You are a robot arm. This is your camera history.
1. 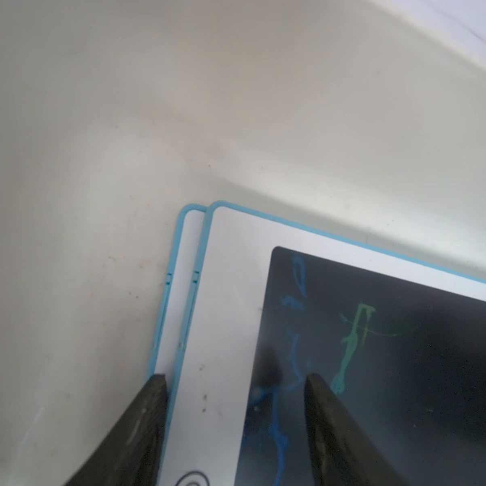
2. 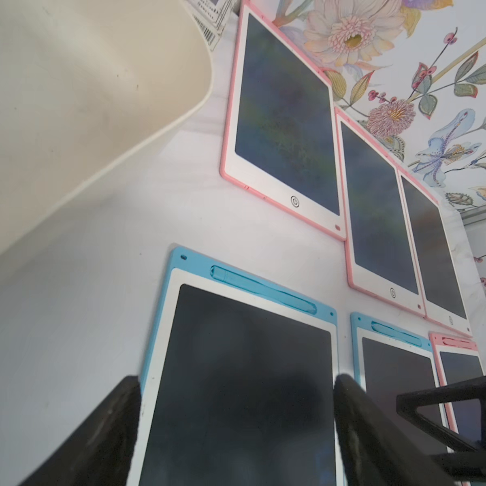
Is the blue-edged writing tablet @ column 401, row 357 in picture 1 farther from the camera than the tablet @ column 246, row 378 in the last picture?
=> nope
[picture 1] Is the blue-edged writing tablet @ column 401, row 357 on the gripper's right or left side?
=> right
